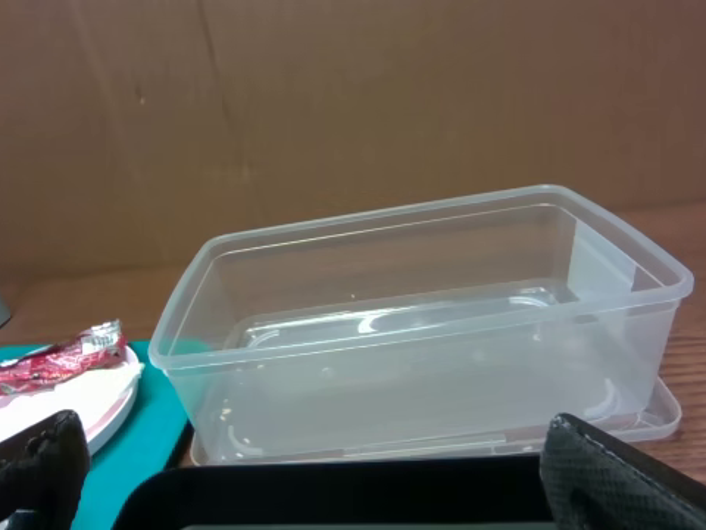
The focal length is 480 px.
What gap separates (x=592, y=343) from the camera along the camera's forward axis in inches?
10.96

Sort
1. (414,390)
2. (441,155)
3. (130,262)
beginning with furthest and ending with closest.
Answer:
(130,262)
(441,155)
(414,390)

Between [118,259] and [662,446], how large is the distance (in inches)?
25.65

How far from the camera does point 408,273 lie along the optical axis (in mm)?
455

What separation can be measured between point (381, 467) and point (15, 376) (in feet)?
1.130

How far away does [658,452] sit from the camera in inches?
11.78

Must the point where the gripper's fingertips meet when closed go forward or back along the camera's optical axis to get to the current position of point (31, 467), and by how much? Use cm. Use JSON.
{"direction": "back", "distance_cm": 2.2}

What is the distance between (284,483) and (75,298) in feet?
1.598

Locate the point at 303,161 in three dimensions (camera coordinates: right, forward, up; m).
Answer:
(-0.062, 0.593, 0.129)

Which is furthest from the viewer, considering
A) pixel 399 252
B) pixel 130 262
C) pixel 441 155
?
pixel 130 262

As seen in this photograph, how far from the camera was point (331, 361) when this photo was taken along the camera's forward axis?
0.274 metres

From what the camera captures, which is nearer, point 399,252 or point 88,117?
point 399,252

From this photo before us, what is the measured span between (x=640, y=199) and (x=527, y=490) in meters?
0.475

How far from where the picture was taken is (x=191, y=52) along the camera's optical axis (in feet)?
1.756

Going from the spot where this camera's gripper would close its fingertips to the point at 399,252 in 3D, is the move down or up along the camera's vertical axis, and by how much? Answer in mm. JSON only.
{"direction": "up", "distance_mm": 46}

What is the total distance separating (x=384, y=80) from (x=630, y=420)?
41.0 cm

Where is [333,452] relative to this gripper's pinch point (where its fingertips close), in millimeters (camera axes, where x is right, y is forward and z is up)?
(-5, 224, -91)

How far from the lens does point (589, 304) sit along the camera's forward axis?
267mm

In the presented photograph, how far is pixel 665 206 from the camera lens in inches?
23.71

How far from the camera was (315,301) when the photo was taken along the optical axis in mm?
463

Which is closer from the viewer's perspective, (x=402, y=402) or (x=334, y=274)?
(x=402, y=402)

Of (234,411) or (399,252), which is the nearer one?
(234,411)

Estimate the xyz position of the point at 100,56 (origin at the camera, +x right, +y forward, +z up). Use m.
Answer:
(-0.299, 0.538, 0.247)

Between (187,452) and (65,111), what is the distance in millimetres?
471

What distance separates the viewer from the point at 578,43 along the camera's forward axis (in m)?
0.529

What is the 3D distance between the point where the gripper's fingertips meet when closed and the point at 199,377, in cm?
20.1

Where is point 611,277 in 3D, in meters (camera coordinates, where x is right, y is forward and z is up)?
(0.182, 0.354, -0.009)
